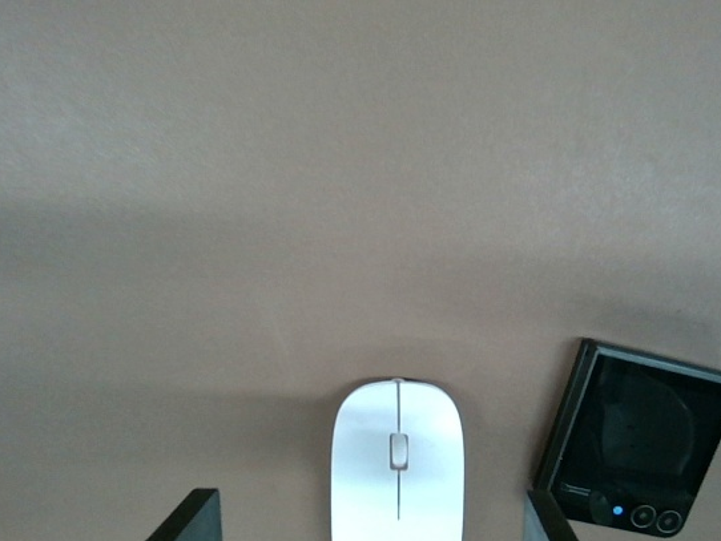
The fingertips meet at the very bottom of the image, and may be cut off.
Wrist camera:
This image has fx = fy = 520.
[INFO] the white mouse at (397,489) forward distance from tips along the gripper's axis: 5cm
